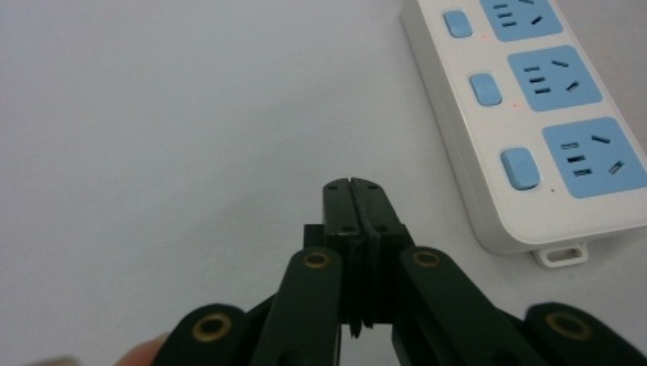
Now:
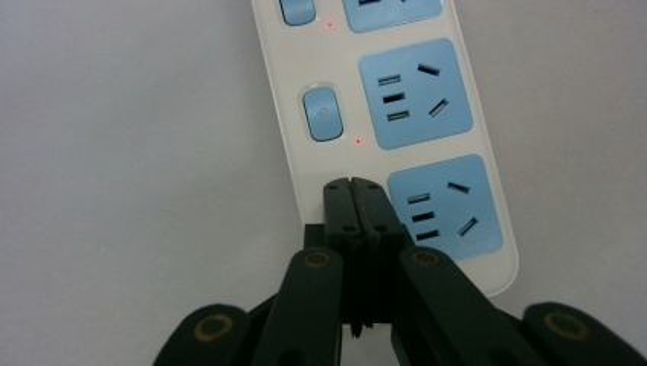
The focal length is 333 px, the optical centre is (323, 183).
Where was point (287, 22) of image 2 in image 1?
[453, 35]
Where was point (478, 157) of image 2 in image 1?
[612, 119]
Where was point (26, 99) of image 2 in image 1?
[243, 93]
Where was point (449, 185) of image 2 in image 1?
[592, 137]
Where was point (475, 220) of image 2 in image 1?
[620, 163]
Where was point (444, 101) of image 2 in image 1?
[576, 82]
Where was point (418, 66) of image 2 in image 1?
[552, 61]
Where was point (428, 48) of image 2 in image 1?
[556, 51]
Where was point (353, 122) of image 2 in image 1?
[509, 94]
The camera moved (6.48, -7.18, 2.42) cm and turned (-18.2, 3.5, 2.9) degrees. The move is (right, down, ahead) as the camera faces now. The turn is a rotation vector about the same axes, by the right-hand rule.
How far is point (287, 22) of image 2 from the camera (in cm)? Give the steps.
Same point in image 1: (453, 35)
Lens distortion: small
With the camera's turn undone = (453, 35) rotated by (18.2, -3.5, -2.9) degrees = (445, -120)
Disparity in x = 445 - 287 = 158 px
Pixels from centre = 445 - 323 = 122 px
Depth = (focal length * move right - pixels from centre * move ahead) / disparity = (333 * 6.48 - 122 * 2.42) / 158 = (2157.84 - 295.24) / 158 = 1862.6 / 158 = 11.8 cm
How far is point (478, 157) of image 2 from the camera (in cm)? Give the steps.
Same point in image 1: (612, 119)
Lens distortion: small
With the camera's turn undone = (612, 119) rotated by (18.2, -3.5, -2.9) degrees = (605, -11)
Disparity in y = -11 - 157 = -168 px
Pixels from centre = -11 - 183 = -194 px
Depth = (focal length * move down - pixels from centre * move ahead) / disparity = (333 * (-7.18) - (-194) * 2.42) / (-168) = (-2390.94 - (-469.48)) / (-168) = -1921.46 / (-168) = 11.4 cm
